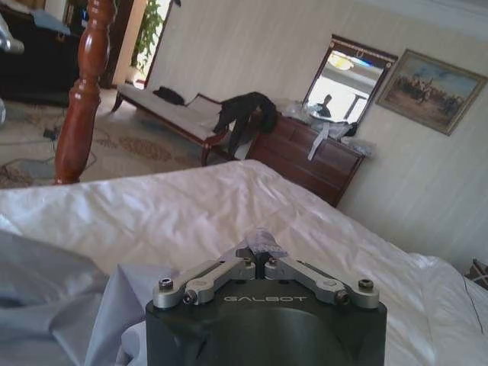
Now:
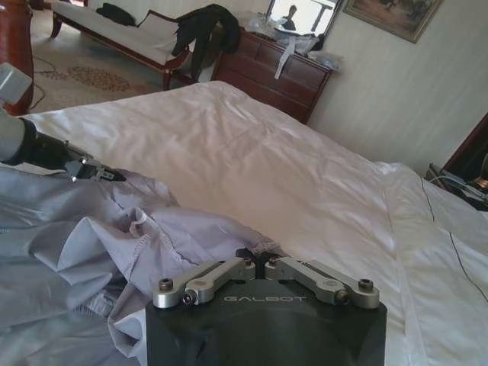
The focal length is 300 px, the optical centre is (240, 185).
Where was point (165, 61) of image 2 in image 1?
[206, 137]
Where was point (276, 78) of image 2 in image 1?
[309, 159]
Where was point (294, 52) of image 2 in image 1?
[328, 137]
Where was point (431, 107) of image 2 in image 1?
[470, 198]
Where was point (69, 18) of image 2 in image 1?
[129, 98]
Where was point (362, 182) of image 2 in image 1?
[396, 276]
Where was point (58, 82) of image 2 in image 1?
[109, 149]
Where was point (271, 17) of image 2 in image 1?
[307, 105]
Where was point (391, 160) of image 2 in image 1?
[428, 252]
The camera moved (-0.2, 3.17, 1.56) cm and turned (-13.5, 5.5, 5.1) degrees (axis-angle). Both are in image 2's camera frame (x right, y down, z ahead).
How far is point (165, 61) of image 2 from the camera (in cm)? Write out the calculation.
Match in image 1: (206, 137)
Lens distortion: small
Without the rotation = (206, 137) rotated by (13.5, -5.5, -5.1) degrees = (165, 64)
Parallax in y = 64 - 61 = 3 px, too small to triangulate
Depth by eye ≈ 310.6 cm
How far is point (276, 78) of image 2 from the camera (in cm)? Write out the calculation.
Match in image 1: (309, 159)
Lens distortion: small
Without the rotation = (309, 159) rotated by (13.5, -5.5, -5.1) degrees = (276, 81)
Parallax in y = 81 - 78 = 3 px, too small to triangulate
Depth by eye ≈ 305.9 cm
